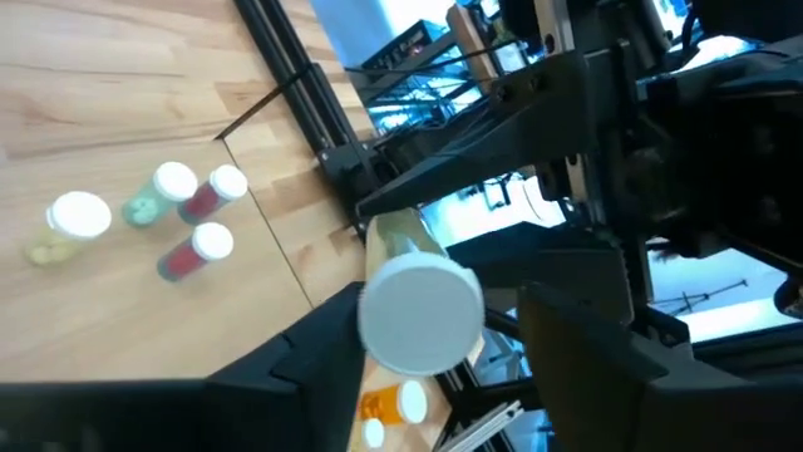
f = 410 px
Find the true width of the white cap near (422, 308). 27 millimeters
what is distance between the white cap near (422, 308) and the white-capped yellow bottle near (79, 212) 226 millimeters
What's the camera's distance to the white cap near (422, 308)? 88 millimeters
